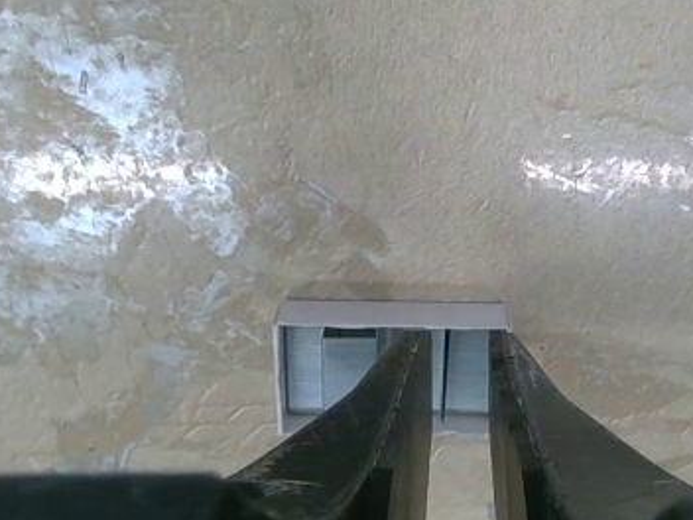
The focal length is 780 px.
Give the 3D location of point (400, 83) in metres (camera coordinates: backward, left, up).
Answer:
(-0.167, -0.012, 0.038)

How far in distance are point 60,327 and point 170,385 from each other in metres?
0.029

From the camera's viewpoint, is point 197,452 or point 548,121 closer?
point 548,121

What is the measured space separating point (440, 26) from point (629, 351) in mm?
92

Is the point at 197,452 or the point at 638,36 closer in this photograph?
the point at 638,36

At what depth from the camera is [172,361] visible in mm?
198

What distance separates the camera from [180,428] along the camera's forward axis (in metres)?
0.205

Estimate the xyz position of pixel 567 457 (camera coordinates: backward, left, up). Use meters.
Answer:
(-0.082, -0.024, -0.022)

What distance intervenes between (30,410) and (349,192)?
0.099m

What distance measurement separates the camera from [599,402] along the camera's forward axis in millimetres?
194

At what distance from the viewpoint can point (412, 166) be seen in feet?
0.570

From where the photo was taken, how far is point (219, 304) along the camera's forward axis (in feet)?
0.625

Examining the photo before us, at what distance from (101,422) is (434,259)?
0.309 ft

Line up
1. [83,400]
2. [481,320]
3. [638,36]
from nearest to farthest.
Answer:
[638,36], [481,320], [83,400]

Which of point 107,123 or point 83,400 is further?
point 83,400

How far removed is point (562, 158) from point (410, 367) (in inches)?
2.94

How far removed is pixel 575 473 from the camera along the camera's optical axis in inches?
3.03

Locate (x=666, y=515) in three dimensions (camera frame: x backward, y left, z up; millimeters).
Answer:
(-32, -14, -11)

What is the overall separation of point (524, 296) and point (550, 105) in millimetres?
47

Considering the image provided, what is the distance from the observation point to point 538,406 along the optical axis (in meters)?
0.099

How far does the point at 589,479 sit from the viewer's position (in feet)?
0.247

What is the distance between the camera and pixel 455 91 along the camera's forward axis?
0.167 m

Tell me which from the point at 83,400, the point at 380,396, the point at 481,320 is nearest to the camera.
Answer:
the point at 380,396
